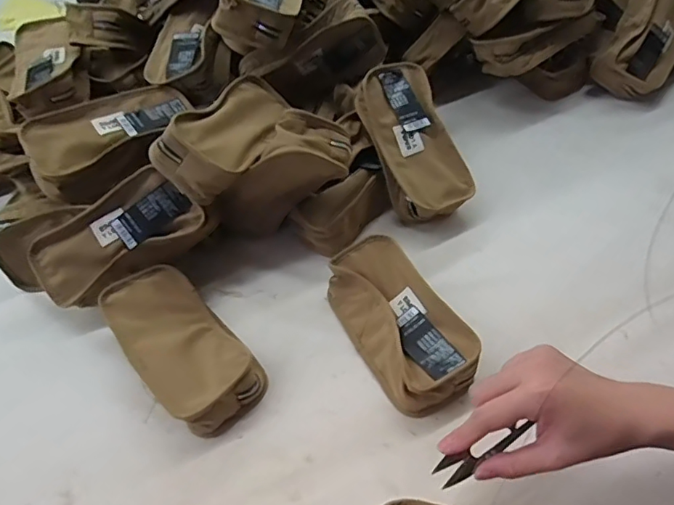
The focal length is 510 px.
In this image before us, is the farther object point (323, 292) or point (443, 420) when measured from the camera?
point (323, 292)

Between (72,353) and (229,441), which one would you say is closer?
(229,441)

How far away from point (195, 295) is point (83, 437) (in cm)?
16.8

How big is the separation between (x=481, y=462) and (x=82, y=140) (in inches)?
20.91

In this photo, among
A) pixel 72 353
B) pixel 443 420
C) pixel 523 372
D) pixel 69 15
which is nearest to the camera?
pixel 523 372

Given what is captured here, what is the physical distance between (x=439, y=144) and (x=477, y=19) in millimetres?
190

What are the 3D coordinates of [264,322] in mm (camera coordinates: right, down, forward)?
(-77, 76, 559)

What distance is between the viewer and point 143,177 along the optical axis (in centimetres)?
53.7

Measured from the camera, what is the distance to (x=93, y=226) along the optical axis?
0.557m

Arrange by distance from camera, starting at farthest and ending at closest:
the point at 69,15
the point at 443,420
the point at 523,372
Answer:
1. the point at 69,15
2. the point at 443,420
3. the point at 523,372

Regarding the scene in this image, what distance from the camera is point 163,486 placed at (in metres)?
0.457

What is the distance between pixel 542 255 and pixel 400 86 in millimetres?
261

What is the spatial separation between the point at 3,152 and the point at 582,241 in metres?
0.673

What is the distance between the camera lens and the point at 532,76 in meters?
0.777

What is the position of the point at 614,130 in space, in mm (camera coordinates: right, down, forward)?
(391, -172, 701)

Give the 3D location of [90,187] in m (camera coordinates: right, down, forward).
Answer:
(-0.280, -0.074, 0.601)

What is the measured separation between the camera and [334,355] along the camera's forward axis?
0.525 metres

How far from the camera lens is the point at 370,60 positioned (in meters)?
0.696

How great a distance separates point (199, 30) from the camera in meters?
0.699

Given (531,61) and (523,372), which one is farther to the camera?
(531,61)

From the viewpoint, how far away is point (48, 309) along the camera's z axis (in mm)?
599

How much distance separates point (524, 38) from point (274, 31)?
32.7 centimetres

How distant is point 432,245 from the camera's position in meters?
0.602
